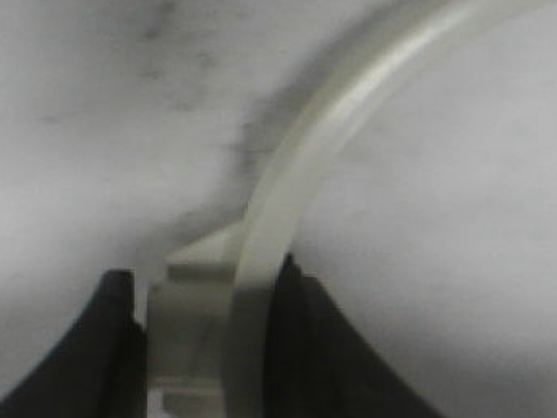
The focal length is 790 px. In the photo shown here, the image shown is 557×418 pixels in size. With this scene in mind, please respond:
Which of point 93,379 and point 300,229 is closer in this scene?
point 93,379

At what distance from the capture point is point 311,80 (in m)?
0.13

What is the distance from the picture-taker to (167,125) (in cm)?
13.2

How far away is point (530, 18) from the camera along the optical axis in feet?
0.45

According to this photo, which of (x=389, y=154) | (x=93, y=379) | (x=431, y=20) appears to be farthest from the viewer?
(x=389, y=154)

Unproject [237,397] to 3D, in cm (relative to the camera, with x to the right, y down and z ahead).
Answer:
(-0.7, 2.9, 12.7)

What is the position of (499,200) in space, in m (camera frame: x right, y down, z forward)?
(0.038, -0.002, 0.143)

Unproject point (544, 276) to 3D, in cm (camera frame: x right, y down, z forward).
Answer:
(4.7, 1.2, 14.7)

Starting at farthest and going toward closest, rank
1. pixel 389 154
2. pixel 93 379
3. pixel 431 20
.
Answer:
pixel 389 154
pixel 431 20
pixel 93 379

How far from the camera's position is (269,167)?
12.6 cm

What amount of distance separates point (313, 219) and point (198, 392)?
0.115ft

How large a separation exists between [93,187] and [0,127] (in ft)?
0.06

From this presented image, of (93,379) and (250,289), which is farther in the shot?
(250,289)

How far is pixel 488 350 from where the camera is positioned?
14.8cm

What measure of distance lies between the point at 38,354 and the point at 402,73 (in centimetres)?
7.7

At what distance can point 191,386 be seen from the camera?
12.5 centimetres

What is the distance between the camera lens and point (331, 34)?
13.3 cm

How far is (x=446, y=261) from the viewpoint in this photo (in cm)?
14.4

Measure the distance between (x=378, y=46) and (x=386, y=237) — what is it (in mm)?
37

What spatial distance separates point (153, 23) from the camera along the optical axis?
128 mm

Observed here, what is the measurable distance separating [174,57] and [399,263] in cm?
5.3

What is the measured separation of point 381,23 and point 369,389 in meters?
0.07
